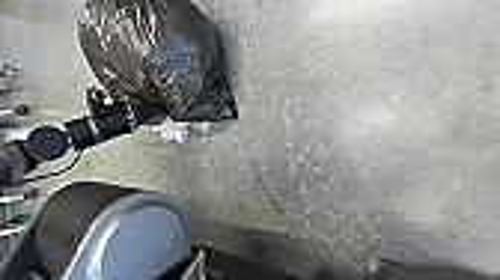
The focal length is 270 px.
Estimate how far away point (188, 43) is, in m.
0.469
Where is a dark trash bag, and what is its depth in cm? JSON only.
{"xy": [150, 46], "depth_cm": 45.6}
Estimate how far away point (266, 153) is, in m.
0.518
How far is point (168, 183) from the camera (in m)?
0.732
